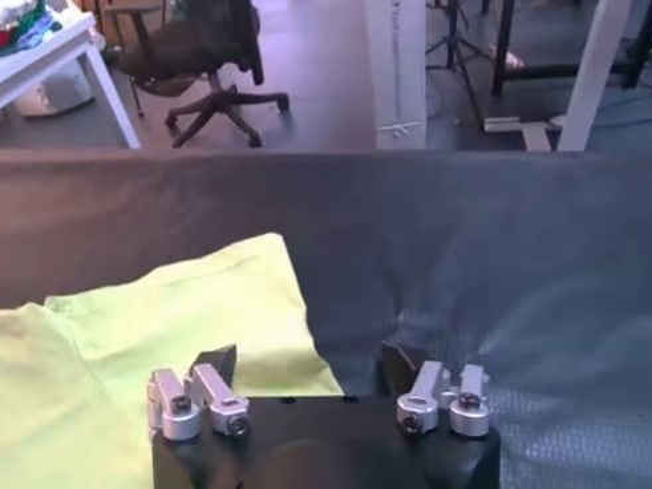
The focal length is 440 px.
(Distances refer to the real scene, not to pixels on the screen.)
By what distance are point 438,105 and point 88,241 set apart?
1.903 metres

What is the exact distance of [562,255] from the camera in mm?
277

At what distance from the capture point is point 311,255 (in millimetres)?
302

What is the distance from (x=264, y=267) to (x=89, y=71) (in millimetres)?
1003

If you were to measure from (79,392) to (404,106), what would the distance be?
3.056ft

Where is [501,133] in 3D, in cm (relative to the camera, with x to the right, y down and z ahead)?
(69.0, -43.9, 179.9)

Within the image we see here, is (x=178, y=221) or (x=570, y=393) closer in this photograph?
(x=570, y=393)

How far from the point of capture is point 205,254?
12.46 inches

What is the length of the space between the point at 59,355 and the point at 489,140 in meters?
1.775

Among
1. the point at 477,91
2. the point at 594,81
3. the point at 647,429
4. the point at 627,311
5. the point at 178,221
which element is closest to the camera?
the point at 647,429

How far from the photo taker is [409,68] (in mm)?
958

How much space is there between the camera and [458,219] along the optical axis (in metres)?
0.309

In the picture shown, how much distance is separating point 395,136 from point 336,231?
810mm

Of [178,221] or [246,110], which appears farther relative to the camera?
[246,110]

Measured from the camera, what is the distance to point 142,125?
2186 millimetres

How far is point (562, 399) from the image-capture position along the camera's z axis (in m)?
0.215

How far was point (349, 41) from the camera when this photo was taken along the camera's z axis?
2.786 meters

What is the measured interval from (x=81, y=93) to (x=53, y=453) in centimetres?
273.0

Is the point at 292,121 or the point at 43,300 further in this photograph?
the point at 292,121

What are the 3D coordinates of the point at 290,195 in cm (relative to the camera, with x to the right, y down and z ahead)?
(-2.9, -3.9, 35.1)

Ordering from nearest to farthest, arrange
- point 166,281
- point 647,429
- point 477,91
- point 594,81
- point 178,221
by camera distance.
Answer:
1. point 647,429
2. point 166,281
3. point 178,221
4. point 594,81
5. point 477,91

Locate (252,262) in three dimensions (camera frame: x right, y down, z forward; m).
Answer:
(-0.051, 0.012, 0.300)

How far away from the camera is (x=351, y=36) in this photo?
2855 millimetres
